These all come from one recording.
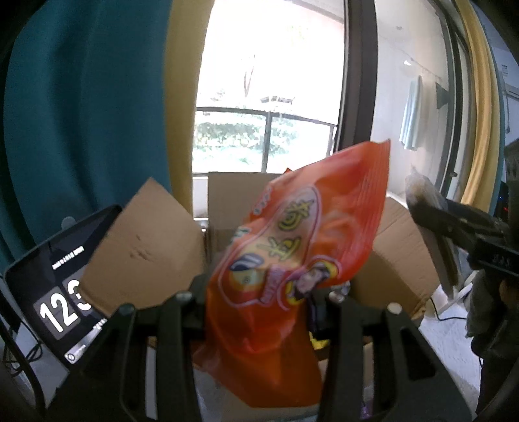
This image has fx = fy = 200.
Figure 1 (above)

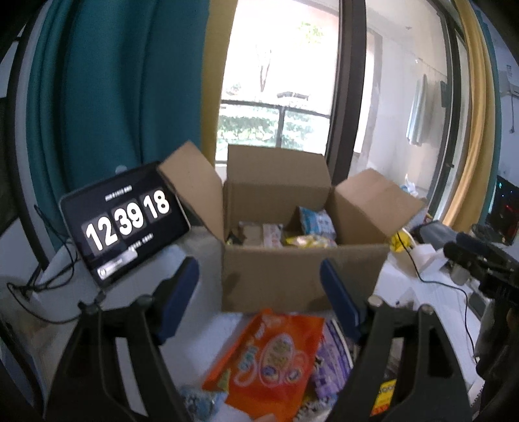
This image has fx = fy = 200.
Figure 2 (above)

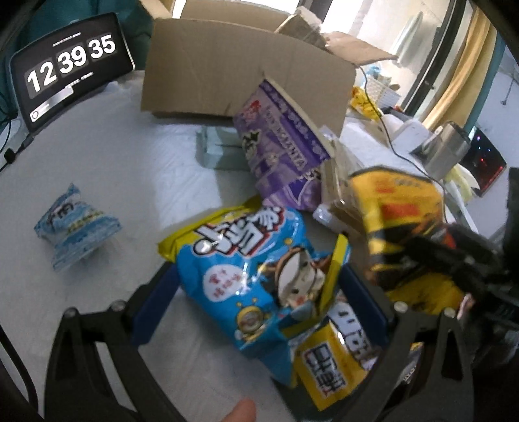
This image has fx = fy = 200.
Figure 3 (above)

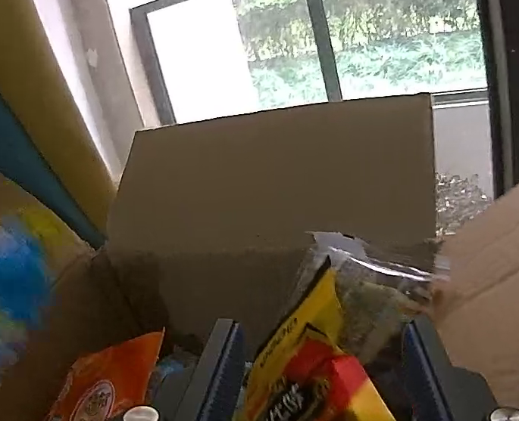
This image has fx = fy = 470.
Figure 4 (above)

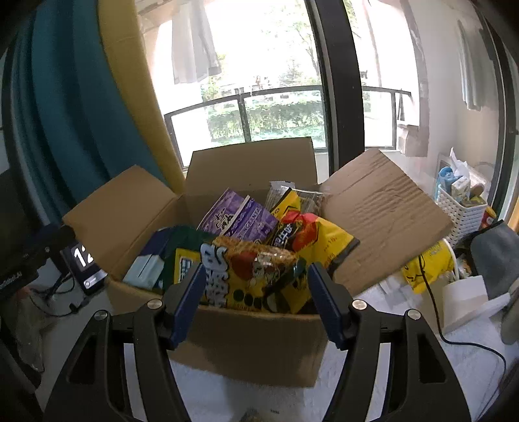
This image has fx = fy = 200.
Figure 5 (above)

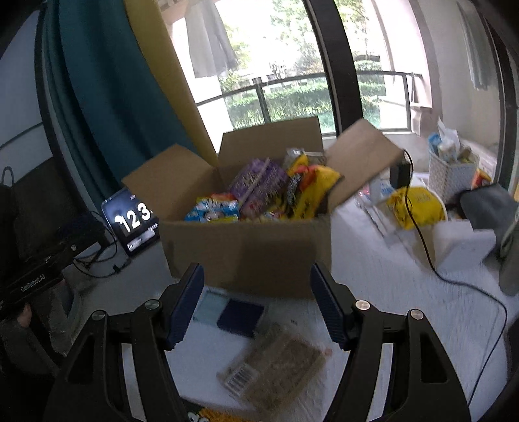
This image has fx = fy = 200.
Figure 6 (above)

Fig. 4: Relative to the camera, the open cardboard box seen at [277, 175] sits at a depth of 326 millimeters.
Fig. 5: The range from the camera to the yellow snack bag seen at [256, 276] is 200 millimeters.
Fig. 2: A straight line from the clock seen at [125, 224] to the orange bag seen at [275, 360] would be 329 millimeters long.
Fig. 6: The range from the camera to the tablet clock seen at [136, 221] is 473 millimeters.
